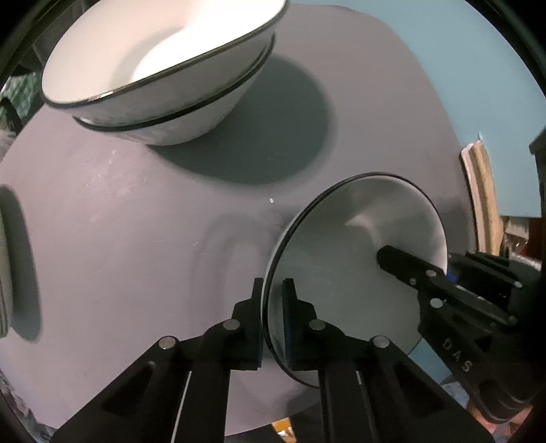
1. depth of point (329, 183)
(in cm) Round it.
From the lens, point (329, 183) is about 15 centimeters away.
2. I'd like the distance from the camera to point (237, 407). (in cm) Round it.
The range from the camera to point (237, 407) is 14 centimeters.
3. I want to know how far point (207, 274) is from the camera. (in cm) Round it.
The depth of point (207, 274) is 13 centimeters.
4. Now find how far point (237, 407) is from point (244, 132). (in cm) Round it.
As the crow flies, point (244, 132) to point (237, 407) is 23 centimeters.
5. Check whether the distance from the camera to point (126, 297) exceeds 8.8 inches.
no
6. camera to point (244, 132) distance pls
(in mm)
Point (244, 132) lies at roughly 130 millimeters from the camera.
